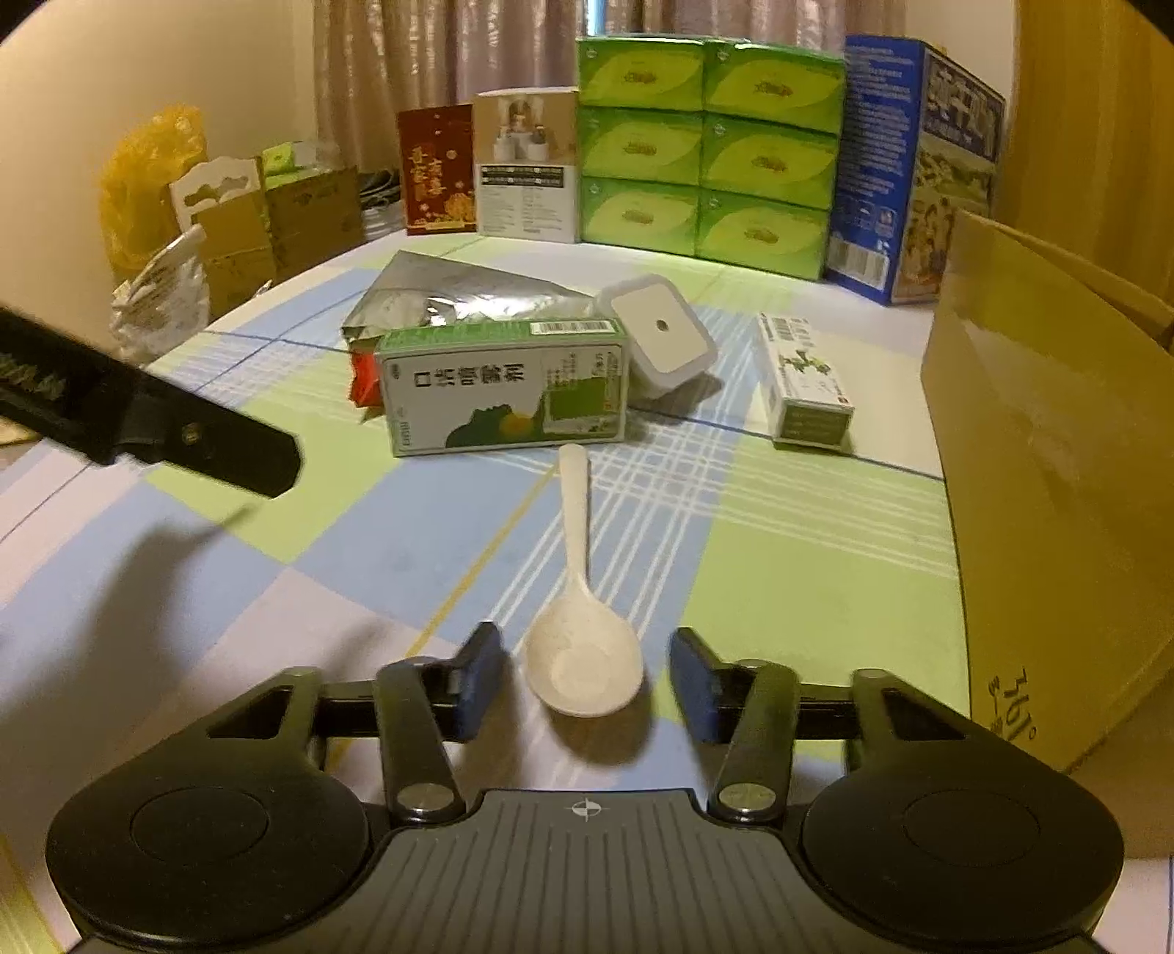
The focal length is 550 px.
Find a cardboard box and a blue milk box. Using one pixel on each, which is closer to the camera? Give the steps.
Cardboard box: at (475, 385), depth ≈ 23.3 cm
Blue milk box: at (923, 124), depth ≈ 32.3 cm
Compare the depths: 23.3 < 32.3
Closer: cardboard box
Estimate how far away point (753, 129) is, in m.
0.40
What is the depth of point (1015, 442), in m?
0.15
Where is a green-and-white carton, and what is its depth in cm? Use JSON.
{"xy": [621, 144], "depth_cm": 45.9}
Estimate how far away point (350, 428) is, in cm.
26.8
